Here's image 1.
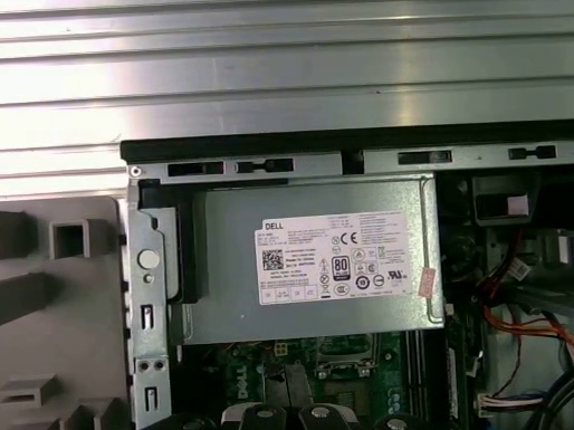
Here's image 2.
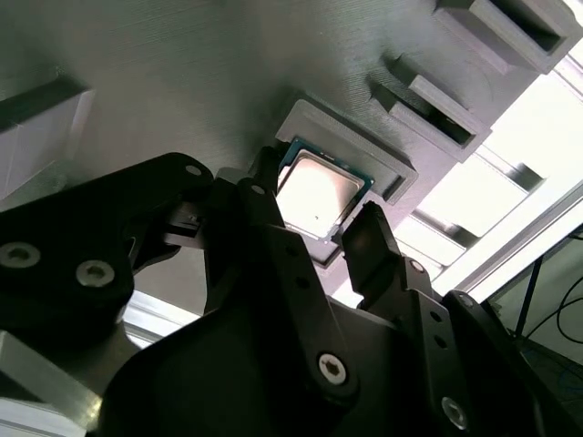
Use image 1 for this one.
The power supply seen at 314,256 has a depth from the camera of 224 millimetres.
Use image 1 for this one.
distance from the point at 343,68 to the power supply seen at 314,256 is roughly 226 millimetres
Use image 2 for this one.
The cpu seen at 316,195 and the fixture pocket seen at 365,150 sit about 26 millimetres from each other.
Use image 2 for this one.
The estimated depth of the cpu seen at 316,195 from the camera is 147 millimetres.
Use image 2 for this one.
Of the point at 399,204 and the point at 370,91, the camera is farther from the point at 399,204.
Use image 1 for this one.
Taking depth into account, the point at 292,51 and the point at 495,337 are 301 millimetres apart.
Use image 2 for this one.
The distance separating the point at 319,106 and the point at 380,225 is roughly 52 millimetres.
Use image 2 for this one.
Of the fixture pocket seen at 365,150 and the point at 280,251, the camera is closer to the point at 280,251.
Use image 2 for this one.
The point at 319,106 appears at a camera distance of 139 millimetres.
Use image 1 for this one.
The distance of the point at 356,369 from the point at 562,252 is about 204 millimetres.
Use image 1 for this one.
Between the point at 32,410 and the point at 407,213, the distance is 342 millimetres.
